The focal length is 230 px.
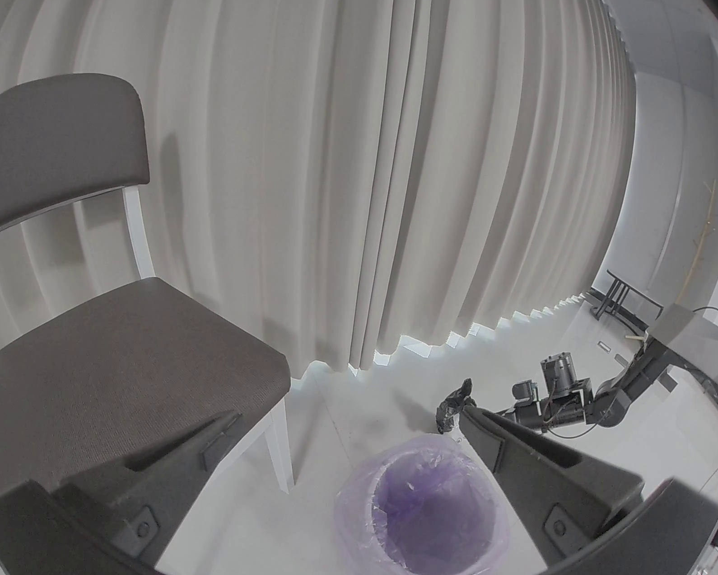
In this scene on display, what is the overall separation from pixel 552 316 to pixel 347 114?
1901 millimetres

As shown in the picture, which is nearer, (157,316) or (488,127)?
(157,316)

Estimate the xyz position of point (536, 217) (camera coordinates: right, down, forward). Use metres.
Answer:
(0.768, -0.307, 0.854)

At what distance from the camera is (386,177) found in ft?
1.646

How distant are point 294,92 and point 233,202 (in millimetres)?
254

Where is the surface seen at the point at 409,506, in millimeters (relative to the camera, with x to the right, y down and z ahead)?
(114, 452, 363)

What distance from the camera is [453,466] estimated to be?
1.095 feet

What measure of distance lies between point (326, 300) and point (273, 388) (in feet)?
1.498

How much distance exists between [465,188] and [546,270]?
92.7cm

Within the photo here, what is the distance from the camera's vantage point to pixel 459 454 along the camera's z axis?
343 millimetres

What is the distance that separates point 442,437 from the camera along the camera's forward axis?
37.8 cm

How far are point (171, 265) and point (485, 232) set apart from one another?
938 mm

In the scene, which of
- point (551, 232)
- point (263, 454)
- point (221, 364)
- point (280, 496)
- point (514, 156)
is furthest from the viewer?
point (551, 232)

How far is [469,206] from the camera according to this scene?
0.707 metres

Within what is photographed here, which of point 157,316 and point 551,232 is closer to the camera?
point 157,316

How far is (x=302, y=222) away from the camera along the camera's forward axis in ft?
1.565

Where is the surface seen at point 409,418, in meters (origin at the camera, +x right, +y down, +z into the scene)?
(0.163, 0.404, 0.655)

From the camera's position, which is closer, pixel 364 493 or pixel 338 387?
pixel 364 493

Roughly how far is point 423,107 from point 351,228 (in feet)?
1.281

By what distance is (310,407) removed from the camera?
0.640 m

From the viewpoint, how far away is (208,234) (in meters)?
0.404

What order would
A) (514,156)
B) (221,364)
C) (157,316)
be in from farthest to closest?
(514,156) > (157,316) > (221,364)

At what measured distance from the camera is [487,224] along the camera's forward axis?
72.4 cm
